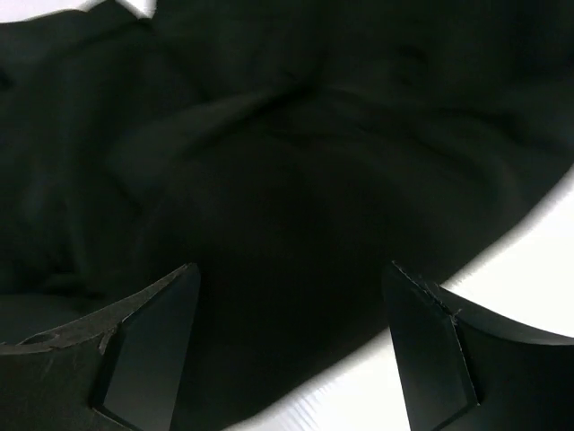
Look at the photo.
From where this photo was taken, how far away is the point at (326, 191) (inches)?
Roughly 7.3 in.
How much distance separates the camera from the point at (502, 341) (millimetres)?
It's roughly 65 mm from the lens.
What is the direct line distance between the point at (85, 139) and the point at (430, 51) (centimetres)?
Around 20.1 cm, point to point.
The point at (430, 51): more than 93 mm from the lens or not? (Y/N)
Y
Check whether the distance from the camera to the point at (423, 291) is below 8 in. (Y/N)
Y
